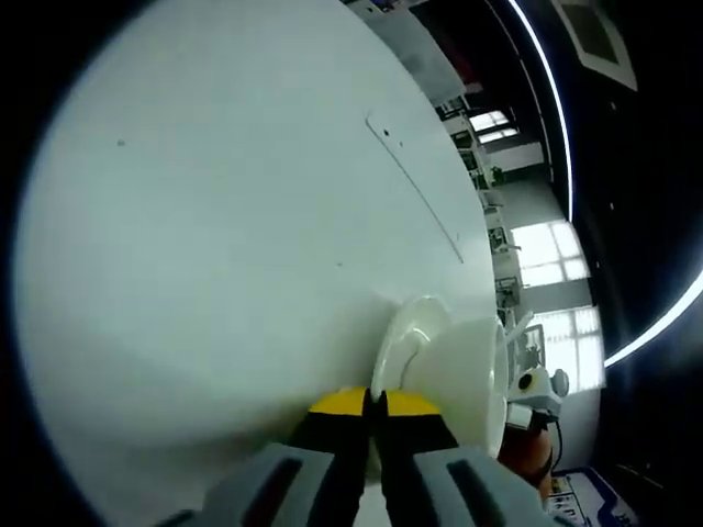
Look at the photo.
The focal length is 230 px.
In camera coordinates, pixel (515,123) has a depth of 4.1 meters.
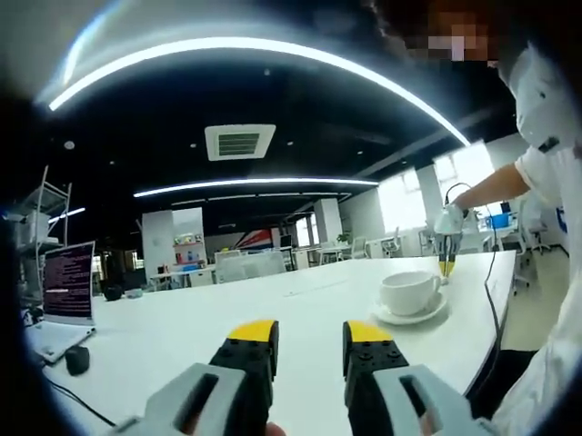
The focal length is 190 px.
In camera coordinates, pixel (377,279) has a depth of 0.7 meters.
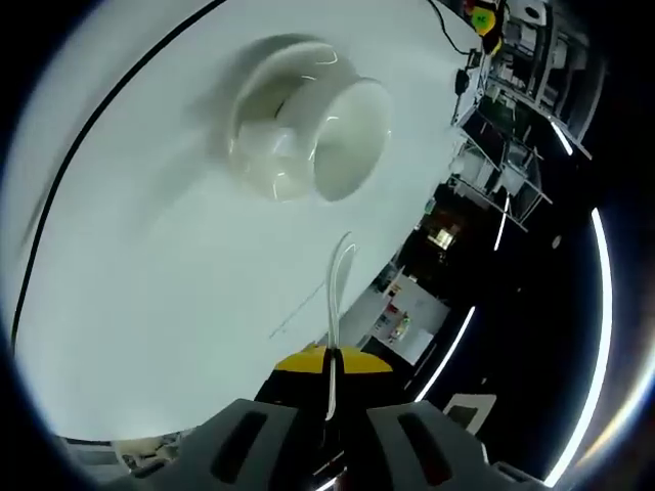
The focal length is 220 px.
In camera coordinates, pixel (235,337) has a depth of 0.3 meters.
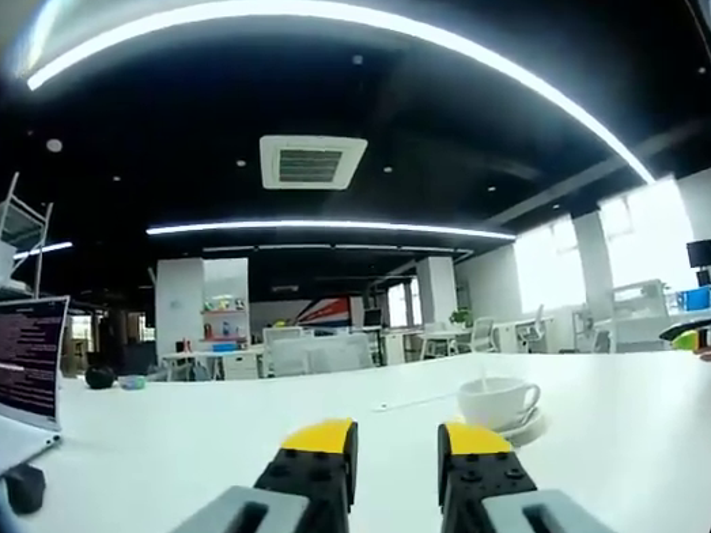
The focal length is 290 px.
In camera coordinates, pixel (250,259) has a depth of 5.6 meters.
